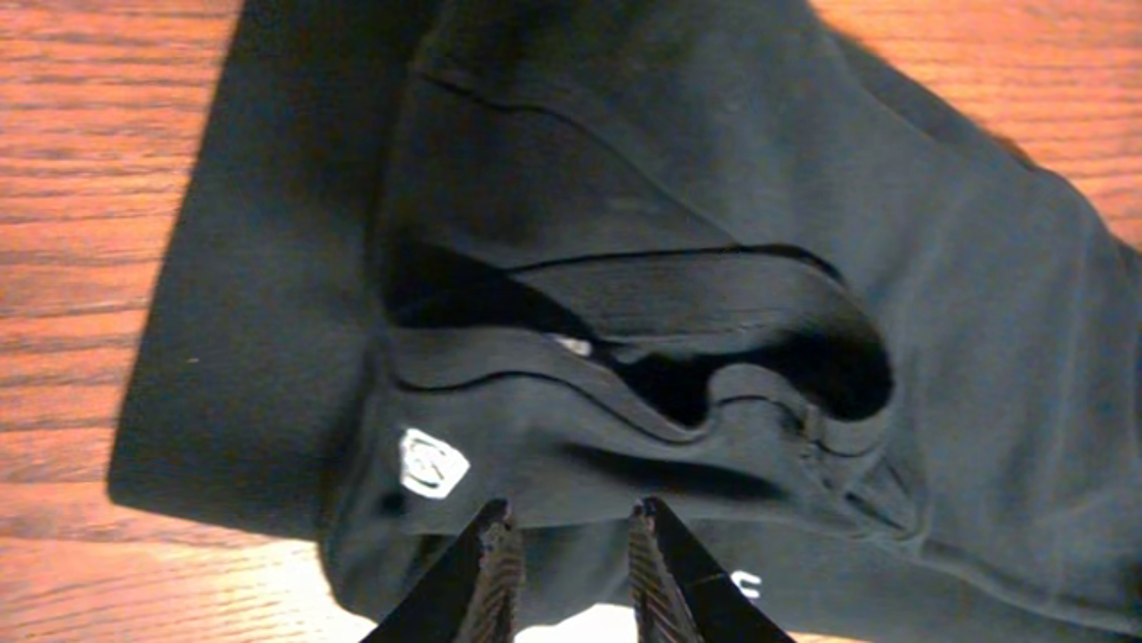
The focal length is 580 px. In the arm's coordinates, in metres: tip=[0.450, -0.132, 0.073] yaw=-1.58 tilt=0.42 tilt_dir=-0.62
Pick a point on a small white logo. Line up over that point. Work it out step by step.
Small white logo: at (434, 465)
Where the gripper would land: (520, 433)
Error right in the image ≈ -0.021 m
Error up in the image ≈ -0.006 m
Image right, in the arm's axes = (cos(yaw), sin(yaw)) = (cos(-1.58), sin(-1.58)) = (-0.009, -1.000)
Image up, in the arm's axes = (-sin(yaw), cos(yaw)) = (1.000, -0.009)
Move = error right × image right + error up × image up = -0.021 × (-0.009, -1.000) + (-0.006) × (1.000, -0.009) = (-0.006, 0.021) m
New position = tip + move = (0.450, -0.132) + (-0.006, 0.021) = (0.444, -0.111) m
Length of the move = √((-0.006)² + 0.021²) = 0.022 m
Lined up before moving (within 0.02 m)? 0.022 ≥ 0.02, so no
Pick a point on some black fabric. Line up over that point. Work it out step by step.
Black fabric: at (664, 184)
Where the gripper would land: (520, 433)
Error right in the image ≈ 0.044 m
Error up in the image ≈ 0.065 m
Image right, in the arm's axes = (cos(yaw), sin(yaw)) = (cos(-1.58), sin(-1.58)) = (-0.009, -1.000)
Image up, in the arm's axes = (-sin(yaw), cos(yaw)) = (1.000, -0.009)
Move = error right × image right + error up × image up = 0.044 × (-0.009, -1.000) + 0.065 × (1.000, -0.009) = (0.065, -0.045) m
New position = tip + move = (0.450, -0.132) + (0.065, -0.045) = (0.515, -0.177) m
Length of the move = √(0.065² + (-0.045)²) = 0.079 m
Lined up before moving (within 0.02 m)? 0.079 ≥ 0.02, so no
